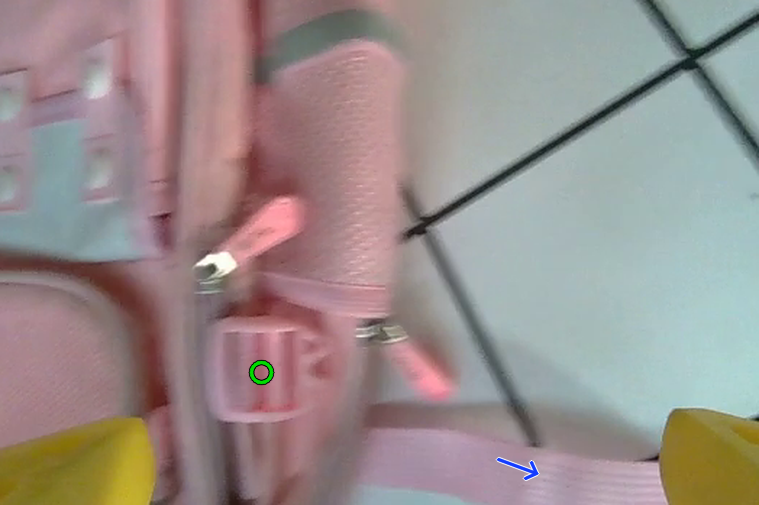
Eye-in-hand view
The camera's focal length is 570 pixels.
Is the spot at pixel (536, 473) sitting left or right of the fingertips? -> Right
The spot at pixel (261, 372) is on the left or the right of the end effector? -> Left
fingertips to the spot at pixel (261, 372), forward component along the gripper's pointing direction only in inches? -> About 3.0 inches
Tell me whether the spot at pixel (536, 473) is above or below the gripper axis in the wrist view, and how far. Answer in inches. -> 2.9 inches down
